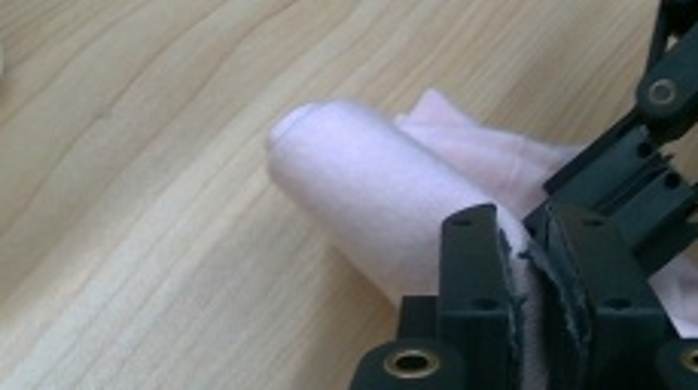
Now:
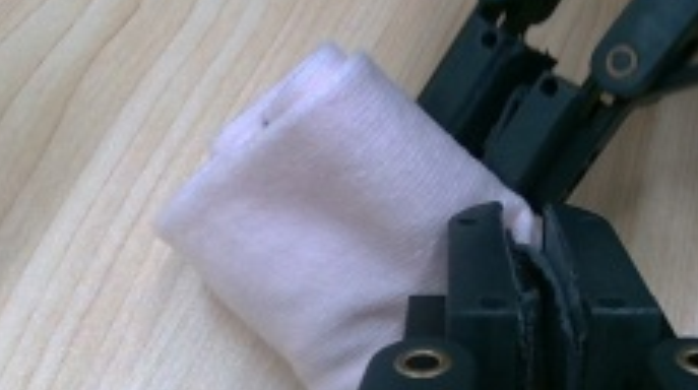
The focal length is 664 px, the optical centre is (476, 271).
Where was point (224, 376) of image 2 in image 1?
[334, 343]
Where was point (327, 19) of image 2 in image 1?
[467, 61]
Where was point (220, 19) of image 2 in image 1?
[373, 31]
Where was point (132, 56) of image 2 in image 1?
[289, 37]
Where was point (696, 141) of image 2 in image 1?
out of view
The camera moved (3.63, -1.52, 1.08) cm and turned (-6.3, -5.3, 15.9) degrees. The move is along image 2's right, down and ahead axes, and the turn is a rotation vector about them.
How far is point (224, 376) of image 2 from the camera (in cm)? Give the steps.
Same point in image 1: (334, 343)
Lens distortion: small
Without the rotation = (334, 343) rotated by (6.3, 5.3, -15.9) degrees = (412, 297)
Shift in x = 412 - 224 = 188 px
Pixels from centre = 412 - 476 = -64 px
Depth = (focal length * move right - pixels from centre * move ahead) / shift = (664 * 3.63 - (-64) * 1.08) / 188 = (2410.32 - (-69.12)) / 188 = 2479.44 / 188 = 13.2 cm
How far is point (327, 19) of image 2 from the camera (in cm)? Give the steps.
Same point in image 1: (467, 61)
Lens distortion: small
Without the rotation = (467, 61) rotated by (6.3, 5.3, -15.9) degrees = (459, -19)
Shift in x = 459 - 327 = 132 px
Pixels from centre = 459 - 476 = -17 px
Depth = (focal length * move right - pixels from centre * move ahead) / shift = (664 * 3.63 - (-17) * 1.08) / 132 = (2410.32 - (-18.36)) / 132 = 2428.68 / 132 = 18.4 cm
